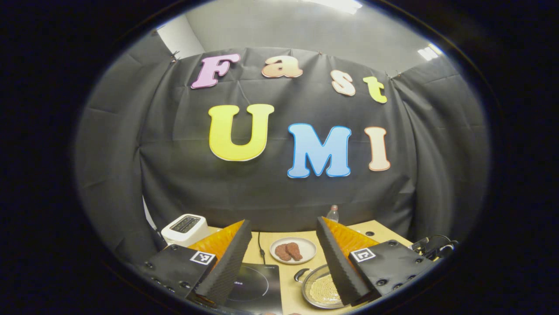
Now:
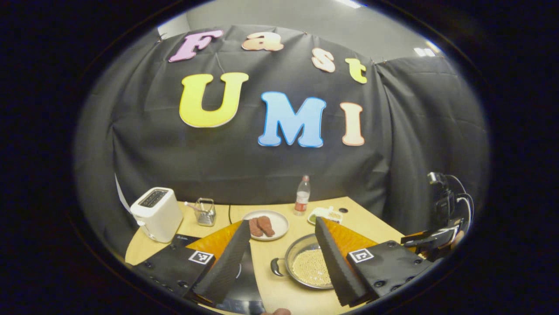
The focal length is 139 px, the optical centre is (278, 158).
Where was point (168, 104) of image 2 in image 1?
[197, 135]
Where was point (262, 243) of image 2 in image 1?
[289, 266]
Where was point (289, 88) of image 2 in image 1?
[314, 117]
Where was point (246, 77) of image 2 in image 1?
[272, 108]
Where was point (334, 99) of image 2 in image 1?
[358, 124]
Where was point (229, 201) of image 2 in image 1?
[259, 228]
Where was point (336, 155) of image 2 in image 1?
[363, 182]
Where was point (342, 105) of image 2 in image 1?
[366, 130]
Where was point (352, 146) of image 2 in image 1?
[379, 171]
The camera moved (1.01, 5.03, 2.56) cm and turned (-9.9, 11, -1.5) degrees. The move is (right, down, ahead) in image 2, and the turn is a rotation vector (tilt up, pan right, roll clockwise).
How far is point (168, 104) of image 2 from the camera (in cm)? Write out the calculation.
Match in image 1: (197, 135)
Lens distortion: too large to triangulate
Estimated depth ≈ 44.5 cm
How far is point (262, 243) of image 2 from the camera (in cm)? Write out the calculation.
Match in image 1: (289, 266)
Lens distortion: too large to triangulate
Estimated depth ≈ 41.9 cm
